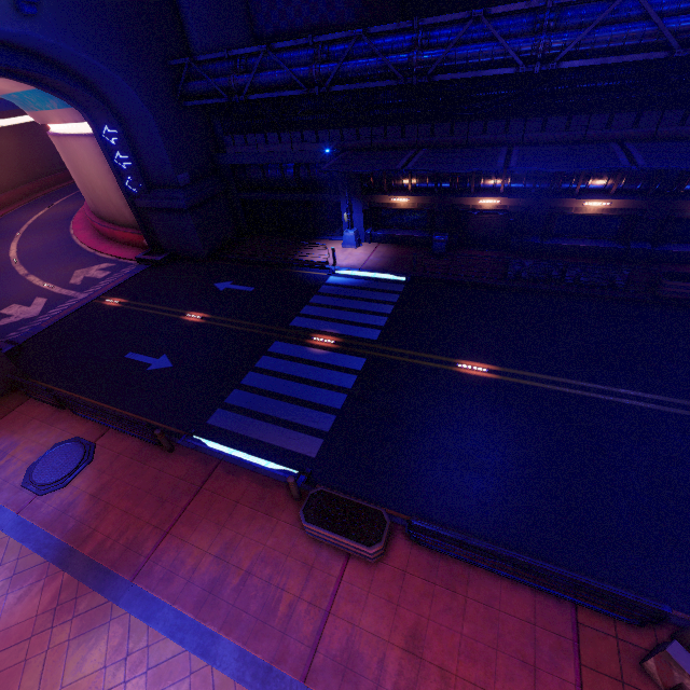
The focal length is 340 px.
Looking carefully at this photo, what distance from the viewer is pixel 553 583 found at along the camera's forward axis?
7.44m

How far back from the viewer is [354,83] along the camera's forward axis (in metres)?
16.9

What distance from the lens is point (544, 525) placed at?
8977 millimetres

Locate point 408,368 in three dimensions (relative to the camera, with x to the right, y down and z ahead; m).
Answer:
(2.55, 0.94, 13.96)

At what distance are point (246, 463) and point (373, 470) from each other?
4088 millimetres

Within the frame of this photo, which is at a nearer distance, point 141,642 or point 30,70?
point 141,642

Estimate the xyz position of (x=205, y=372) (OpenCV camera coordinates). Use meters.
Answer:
(-6.09, 1.20, 15.05)

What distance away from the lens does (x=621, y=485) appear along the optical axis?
955 centimetres

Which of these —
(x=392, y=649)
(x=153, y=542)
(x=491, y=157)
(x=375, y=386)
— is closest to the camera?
(x=392, y=649)

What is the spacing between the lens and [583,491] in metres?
9.55

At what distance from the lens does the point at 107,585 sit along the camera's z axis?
28.7 feet

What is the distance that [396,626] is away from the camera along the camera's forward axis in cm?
756

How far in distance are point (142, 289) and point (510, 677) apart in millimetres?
24182

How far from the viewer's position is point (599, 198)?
17.0 metres

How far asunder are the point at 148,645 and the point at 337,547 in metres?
4.65

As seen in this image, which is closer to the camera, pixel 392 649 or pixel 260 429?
pixel 392 649

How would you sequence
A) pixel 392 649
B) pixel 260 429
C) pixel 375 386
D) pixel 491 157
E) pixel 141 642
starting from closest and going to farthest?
pixel 392 649, pixel 141 642, pixel 260 429, pixel 375 386, pixel 491 157

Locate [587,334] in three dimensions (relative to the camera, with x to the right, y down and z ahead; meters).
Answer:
(10.10, -0.43, 14.39)

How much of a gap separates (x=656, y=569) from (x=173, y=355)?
59.1 ft

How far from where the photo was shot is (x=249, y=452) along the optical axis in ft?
38.2

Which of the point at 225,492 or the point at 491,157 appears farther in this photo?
the point at 491,157

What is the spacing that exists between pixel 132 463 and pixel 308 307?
10.3 metres

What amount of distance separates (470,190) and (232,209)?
16.7m
